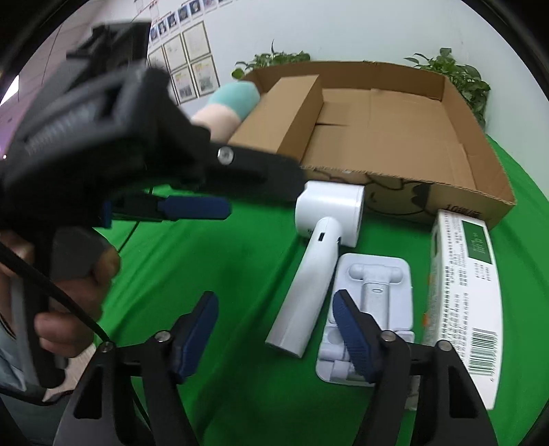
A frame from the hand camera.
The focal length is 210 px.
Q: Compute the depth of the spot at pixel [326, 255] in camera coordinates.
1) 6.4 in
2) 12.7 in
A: 1
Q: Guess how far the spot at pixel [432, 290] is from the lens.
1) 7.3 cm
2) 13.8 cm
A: 2
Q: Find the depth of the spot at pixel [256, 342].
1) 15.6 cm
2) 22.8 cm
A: 1
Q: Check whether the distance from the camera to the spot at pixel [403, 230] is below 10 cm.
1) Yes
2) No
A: 2
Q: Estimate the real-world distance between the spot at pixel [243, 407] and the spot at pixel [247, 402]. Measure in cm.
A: 0.6 cm
